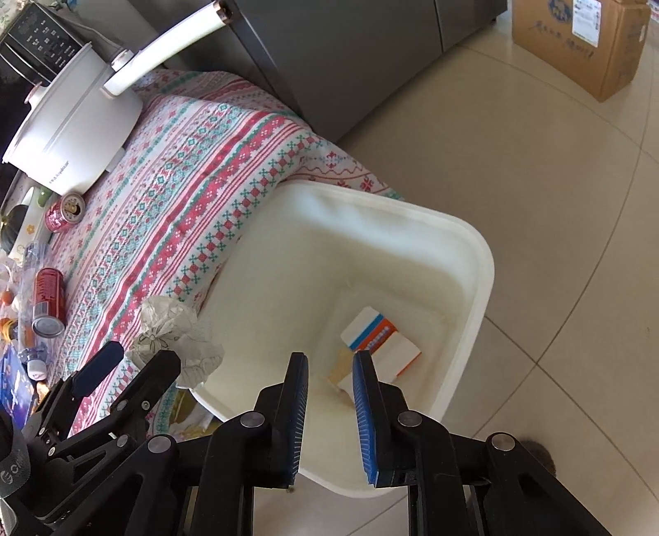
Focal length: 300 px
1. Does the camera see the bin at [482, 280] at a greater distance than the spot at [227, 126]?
nope
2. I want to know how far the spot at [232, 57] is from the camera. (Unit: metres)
0.437 m
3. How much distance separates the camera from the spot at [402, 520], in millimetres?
375 mm
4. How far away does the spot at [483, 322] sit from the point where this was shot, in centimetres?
43.1 cm
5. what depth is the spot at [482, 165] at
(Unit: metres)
0.502 m
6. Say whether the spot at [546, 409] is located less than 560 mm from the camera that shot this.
yep
